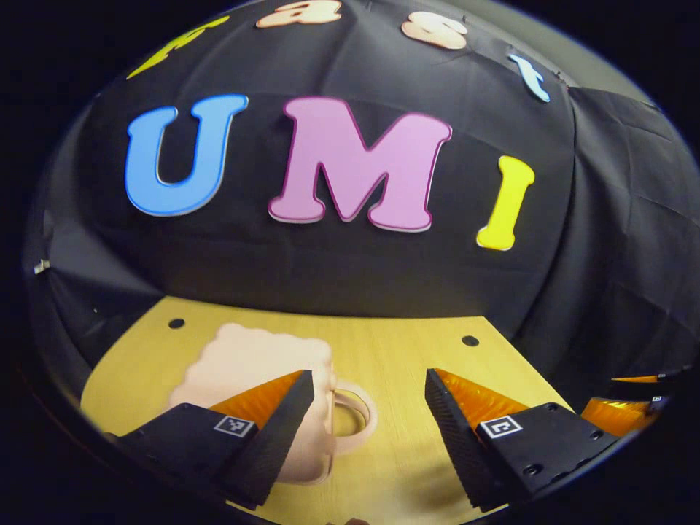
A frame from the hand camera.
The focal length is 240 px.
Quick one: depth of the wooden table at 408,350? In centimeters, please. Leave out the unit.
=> 61.0
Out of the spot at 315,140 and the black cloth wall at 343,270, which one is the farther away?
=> black cloth wall at 343,270
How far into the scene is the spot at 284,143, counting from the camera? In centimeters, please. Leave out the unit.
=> 41.6
